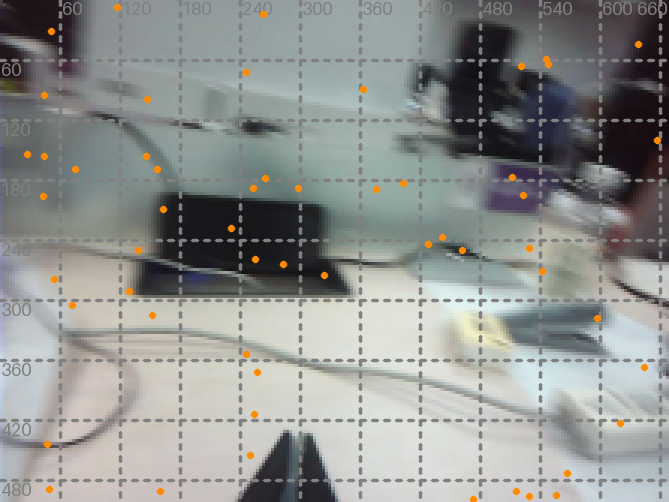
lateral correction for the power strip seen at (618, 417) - Right by 23.5 cm
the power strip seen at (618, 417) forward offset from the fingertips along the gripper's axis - 21.6 cm
